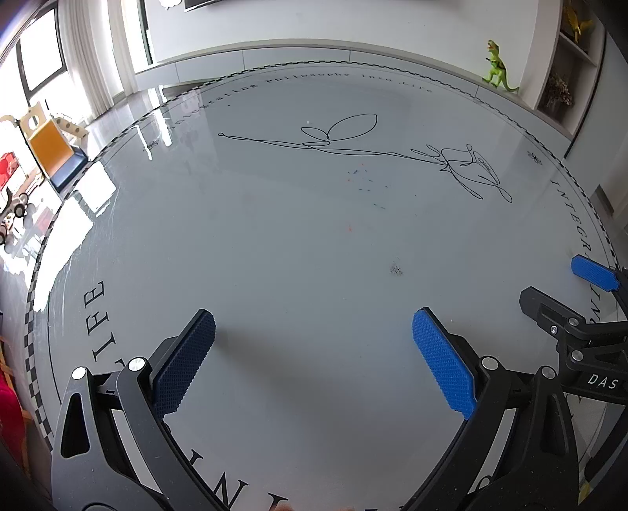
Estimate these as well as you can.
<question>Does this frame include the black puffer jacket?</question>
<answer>No.</answer>
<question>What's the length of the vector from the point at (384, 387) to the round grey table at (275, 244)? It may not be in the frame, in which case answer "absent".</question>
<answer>Approximately 9.8 centimetres.</answer>
